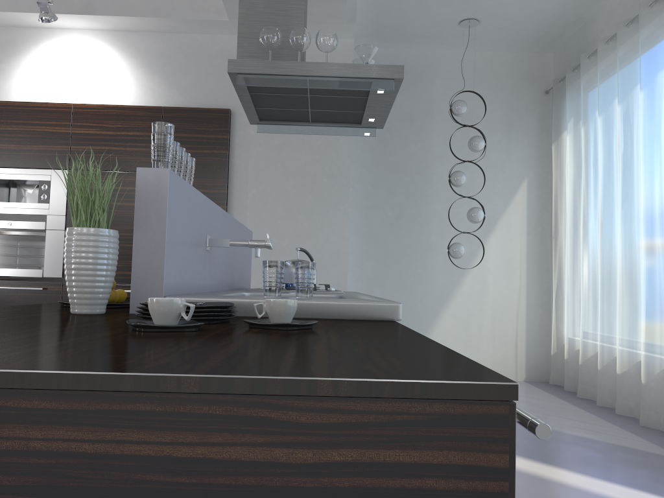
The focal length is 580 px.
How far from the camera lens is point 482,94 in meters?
6.17

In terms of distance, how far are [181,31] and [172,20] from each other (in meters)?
0.22

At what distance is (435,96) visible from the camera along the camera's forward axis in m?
6.15

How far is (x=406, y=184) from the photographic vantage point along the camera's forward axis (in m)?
6.09

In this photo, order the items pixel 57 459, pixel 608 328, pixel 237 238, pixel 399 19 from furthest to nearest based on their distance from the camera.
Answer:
pixel 399 19 → pixel 608 328 → pixel 237 238 → pixel 57 459

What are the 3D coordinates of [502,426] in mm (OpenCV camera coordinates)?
(197, 205, 664)

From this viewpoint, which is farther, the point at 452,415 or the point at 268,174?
the point at 268,174

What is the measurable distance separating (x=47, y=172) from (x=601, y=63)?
4903mm

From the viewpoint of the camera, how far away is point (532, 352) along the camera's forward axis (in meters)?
6.01

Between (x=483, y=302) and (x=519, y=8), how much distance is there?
2868 millimetres

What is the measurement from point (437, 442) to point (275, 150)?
15.5 feet

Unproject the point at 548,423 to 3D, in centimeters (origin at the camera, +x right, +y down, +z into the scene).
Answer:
(155, 125, 413)

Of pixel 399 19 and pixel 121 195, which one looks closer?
pixel 121 195

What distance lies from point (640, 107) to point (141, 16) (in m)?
4.11

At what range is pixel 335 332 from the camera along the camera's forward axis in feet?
4.19

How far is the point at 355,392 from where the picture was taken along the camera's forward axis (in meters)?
0.66

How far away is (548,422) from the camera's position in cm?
417

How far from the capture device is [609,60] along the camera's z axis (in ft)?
15.9

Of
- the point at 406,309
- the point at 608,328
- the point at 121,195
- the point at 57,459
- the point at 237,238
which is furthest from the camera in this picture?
the point at 406,309

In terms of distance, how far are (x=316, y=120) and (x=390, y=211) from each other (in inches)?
94.1

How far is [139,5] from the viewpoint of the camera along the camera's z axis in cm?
495

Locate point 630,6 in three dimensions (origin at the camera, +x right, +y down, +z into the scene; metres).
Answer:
(2.42, -1.96, 4.66)

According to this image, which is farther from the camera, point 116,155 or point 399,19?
point 399,19
